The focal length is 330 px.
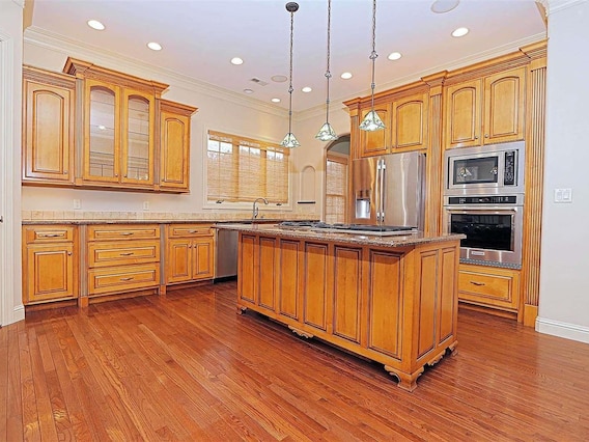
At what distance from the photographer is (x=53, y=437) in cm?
147

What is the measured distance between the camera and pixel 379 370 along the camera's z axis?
85.0 inches

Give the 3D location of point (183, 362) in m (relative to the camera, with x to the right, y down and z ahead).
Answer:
(-0.76, 0.97, 2.23)

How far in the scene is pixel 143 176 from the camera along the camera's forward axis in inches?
161

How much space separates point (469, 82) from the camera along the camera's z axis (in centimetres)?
363

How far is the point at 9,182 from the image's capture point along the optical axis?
2857 mm

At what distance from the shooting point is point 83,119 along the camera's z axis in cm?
360

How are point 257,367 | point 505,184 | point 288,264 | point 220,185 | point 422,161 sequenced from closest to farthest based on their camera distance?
point 257,367 < point 288,264 < point 505,184 < point 422,161 < point 220,185

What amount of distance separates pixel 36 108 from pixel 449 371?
440 cm

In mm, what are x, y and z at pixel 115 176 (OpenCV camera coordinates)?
(-2127, -524, 3859)

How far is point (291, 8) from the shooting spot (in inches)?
121

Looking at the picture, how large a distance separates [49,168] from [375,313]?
356 centimetres

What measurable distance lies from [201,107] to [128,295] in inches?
117

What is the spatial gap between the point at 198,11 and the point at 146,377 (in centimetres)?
322

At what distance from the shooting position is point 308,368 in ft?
7.13

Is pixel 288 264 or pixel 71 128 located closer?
pixel 288 264

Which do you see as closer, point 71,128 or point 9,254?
point 9,254

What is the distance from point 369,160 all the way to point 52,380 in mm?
4034

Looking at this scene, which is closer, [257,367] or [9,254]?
[257,367]

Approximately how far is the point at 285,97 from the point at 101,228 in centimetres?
355

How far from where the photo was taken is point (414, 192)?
4053mm

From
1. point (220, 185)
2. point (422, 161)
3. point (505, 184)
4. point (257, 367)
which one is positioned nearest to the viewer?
point (257, 367)

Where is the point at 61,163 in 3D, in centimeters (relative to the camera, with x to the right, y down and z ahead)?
(-250, -62, 349)
